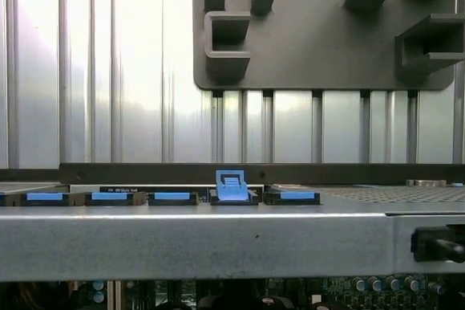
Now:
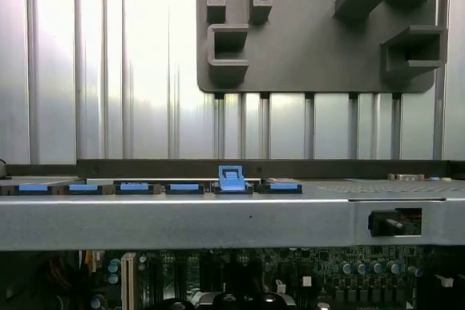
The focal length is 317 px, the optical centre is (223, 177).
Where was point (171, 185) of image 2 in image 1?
[156, 194]
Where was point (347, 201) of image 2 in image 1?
[384, 215]
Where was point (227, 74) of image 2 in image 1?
[226, 68]
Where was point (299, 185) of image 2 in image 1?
[316, 195]
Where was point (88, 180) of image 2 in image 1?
[72, 186]
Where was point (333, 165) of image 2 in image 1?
[344, 169]
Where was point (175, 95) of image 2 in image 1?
[169, 92]
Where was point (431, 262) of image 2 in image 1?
[454, 277]
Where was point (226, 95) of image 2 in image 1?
[225, 92]
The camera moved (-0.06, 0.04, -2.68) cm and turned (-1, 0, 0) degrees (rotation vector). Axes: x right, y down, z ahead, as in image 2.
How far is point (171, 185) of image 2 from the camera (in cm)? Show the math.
In image 1: (156, 194)
Lens distortion: small
Without the rotation = (156, 194) rotated by (1, 0, 0) degrees = (156, 188)
Disparity in x = 156 - 171 = -15 px
Pixels from centre = 156 - 223 = -67 px
Depth = (focal length × move right - pixels from centre × move ahead) / disparity = (317 × (-0.06) - (-67) × (-2.68)) / (-15) = (-19.02 - 179.56) / (-15) = -198.58 / (-15) = 13.2 cm
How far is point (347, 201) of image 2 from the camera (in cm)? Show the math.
In image 1: (384, 215)
Lens distortion: small
Without the rotation = (384, 215) rotated by (1, 0, 0) degrees = (384, 209)
Disparity in x = 384 - 347 = 37 px
Pixels from centre = 384 - 223 = 161 px
Depth = (focal length × move right - pixels from centre × move ahead) / disparity = (317 × (-0.06) - 161 × (-2.68)) / 37 = (-19.02 - (-431.48)) / 37 = 412.46 / 37 = 11.1 cm
